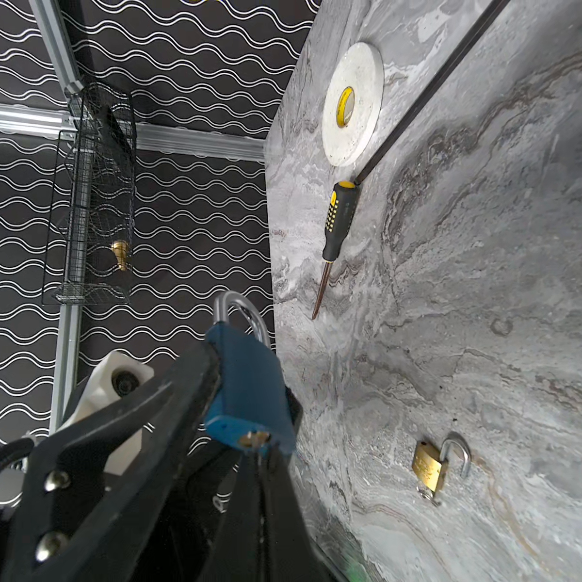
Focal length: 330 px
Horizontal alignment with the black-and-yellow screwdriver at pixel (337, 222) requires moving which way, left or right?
Right.
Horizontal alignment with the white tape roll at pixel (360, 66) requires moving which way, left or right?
Right.
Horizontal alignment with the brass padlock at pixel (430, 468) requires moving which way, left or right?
Right.
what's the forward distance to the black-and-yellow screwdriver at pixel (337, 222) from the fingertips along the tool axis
About 29.9 centimeters.
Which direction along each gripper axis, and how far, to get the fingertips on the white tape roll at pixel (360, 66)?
11.0 centimeters right, 12.5 centimeters up, 34.8 centimeters forward.
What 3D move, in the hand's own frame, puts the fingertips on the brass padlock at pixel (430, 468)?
13.2 centimeters right, 14.6 centimeters down, 10.1 centimeters forward.
